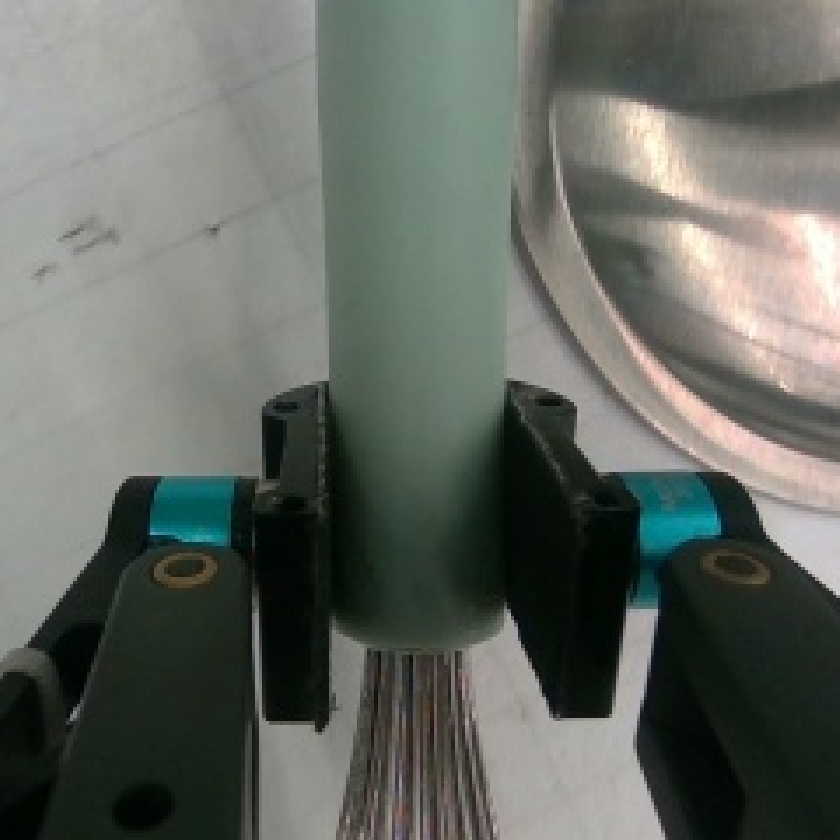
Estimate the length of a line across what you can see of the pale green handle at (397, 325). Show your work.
Physical size ≈ 2.0 cm
Edges: (330, 325), (502, 325)
Size in pixels = 502 - 330 = 172 px
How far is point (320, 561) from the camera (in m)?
0.071
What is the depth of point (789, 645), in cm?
5.7
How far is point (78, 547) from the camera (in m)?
0.126
